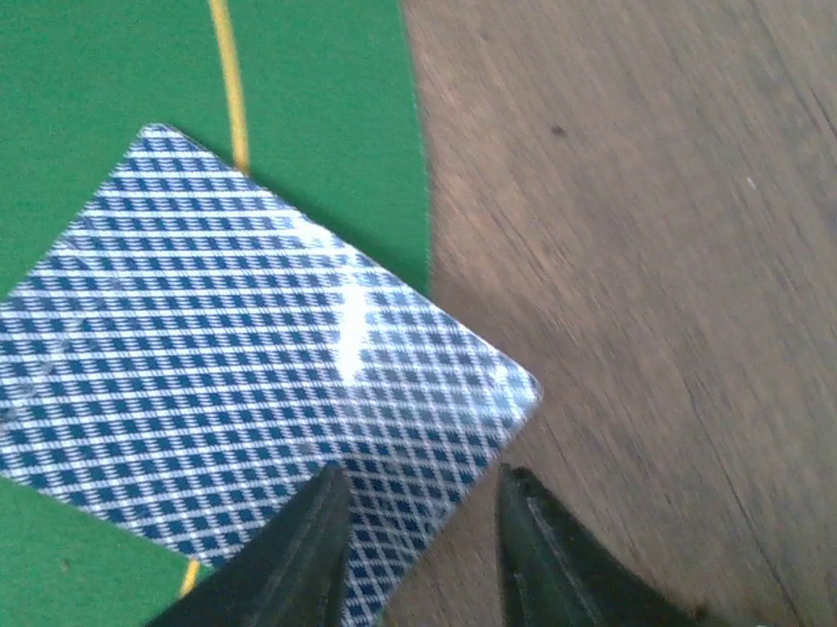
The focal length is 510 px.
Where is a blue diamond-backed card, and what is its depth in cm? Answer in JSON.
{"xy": [204, 349], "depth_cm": 8.9}
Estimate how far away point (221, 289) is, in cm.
9.1
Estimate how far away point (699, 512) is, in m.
0.12
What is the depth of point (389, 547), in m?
0.10
